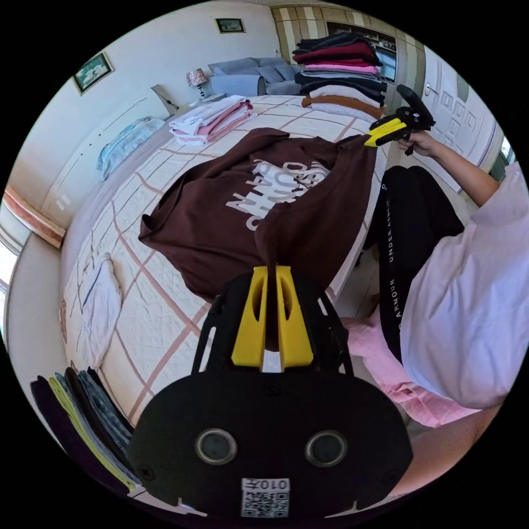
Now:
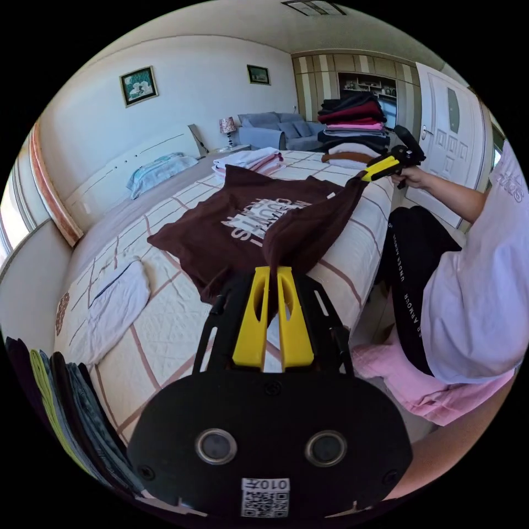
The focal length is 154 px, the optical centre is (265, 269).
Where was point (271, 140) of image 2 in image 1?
[248, 85]
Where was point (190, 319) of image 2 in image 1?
[154, 324]
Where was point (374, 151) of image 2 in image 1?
[368, 96]
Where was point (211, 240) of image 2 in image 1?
[165, 228]
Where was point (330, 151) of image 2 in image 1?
[312, 94]
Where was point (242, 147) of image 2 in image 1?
[216, 97]
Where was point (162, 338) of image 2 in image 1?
[138, 341]
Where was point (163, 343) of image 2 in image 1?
[140, 346]
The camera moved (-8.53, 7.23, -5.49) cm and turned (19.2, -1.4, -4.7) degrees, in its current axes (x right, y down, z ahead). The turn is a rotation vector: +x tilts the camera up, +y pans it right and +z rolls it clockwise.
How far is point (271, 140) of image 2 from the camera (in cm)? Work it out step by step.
In image 1: (248, 85)
Lens distortion: too large to triangulate
Estimated depth ≈ 174.2 cm
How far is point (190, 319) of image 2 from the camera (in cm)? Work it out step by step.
In image 1: (154, 324)
Lens distortion: too large to triangulate
Estimated depth ≈ 26.6 cm
